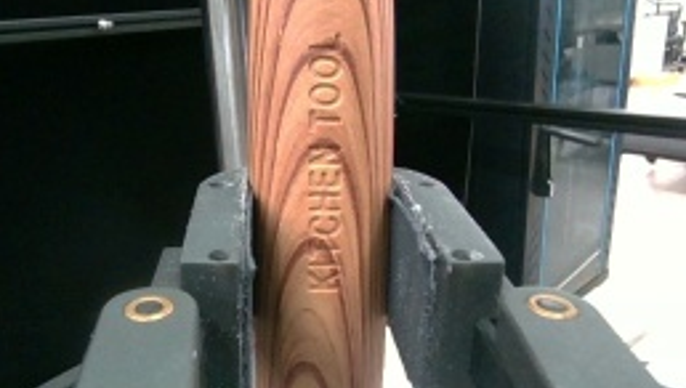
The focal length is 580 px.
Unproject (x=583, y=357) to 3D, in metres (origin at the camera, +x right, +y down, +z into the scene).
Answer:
(0.026, 0.018, 0.067)

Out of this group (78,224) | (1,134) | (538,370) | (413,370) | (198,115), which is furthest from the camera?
(198,115)

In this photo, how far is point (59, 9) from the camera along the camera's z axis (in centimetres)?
107.4

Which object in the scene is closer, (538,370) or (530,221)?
(538,370)

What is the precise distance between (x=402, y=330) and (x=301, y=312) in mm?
17

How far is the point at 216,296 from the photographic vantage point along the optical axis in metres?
0.08

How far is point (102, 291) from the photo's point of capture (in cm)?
122.8

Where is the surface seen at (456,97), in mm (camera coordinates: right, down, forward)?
(259, -225, 1382)

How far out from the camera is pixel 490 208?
1571 millimetres

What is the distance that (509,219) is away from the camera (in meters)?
1.56

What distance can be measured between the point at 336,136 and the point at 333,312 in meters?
0.03

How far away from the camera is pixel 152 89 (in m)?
1.23

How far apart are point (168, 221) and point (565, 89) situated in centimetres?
107.4

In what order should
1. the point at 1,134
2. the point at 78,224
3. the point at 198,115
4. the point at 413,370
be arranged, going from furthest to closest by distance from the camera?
the point at 198,115 → the point at 78,224 → the point at 1,134 → the point at 413,370

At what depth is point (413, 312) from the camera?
8.9 centimetres

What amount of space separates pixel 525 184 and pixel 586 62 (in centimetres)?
41.3

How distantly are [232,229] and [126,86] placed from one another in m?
1.21

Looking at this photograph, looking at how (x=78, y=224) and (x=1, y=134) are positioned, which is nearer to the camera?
(x=1, y=134)

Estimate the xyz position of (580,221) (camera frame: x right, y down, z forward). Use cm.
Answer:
(76.3, 9.2, 195.4)

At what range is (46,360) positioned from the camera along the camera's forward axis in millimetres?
1162

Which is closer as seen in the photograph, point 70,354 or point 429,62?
point 70,354

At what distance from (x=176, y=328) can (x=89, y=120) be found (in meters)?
1.20

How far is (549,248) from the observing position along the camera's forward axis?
1.81 meters
